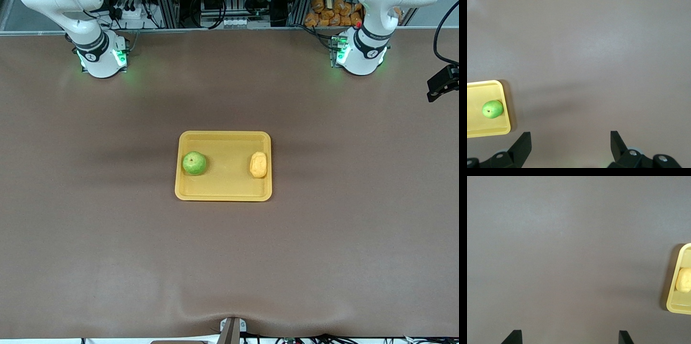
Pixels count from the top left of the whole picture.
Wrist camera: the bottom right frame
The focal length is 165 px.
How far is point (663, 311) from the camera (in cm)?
63.4
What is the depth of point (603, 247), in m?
0.60
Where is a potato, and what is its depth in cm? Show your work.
Position in the image: (685, 280)
Opposite edges: (682, 292), (689, 267)
Size in the image = √((689 − 682)² + (292 − 267)²) = 26 px
Real size ≈ 9.2 cm
Distance = focal length × real size ÷ size in the image = 165 × 9.2 ÷ 26 = 58.4 cm
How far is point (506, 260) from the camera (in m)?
0.63
